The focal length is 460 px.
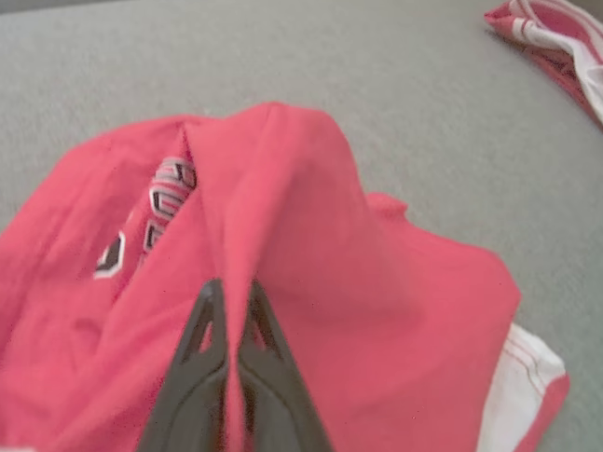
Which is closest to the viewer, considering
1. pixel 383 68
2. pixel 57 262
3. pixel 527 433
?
pixel 57 262

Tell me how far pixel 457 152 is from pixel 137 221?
19.8 centimetres

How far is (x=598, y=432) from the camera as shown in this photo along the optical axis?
204 millimetres

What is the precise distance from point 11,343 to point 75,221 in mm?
48

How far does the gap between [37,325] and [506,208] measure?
23.8 cm

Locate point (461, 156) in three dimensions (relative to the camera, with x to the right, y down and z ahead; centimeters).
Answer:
(9.1, -4.0, 28.2)

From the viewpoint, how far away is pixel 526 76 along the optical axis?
38.5 centimetres

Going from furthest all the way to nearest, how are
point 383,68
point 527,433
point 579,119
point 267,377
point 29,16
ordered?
point 579,119, point 383,68, point 29,16, point 527,433, point 267,377

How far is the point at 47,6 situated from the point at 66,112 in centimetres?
28.6

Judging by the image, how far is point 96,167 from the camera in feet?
0.56

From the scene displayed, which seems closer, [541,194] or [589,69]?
[541,194]

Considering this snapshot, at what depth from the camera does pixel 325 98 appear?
277 mm

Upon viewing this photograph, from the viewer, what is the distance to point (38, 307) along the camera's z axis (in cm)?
14.3

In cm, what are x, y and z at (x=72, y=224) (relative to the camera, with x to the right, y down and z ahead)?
(-8.3, -0.1, 15.6)

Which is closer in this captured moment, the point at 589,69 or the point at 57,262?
the point at 57,262

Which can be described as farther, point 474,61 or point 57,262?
point 474,61

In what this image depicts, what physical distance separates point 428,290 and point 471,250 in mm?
44

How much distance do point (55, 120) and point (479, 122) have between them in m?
0.25

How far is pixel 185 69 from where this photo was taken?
259mm

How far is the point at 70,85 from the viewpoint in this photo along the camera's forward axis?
22.4cm

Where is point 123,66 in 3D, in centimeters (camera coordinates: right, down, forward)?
(-9.8, -8.9, 24.6)

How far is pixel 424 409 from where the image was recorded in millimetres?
156

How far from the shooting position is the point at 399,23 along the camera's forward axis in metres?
0.38
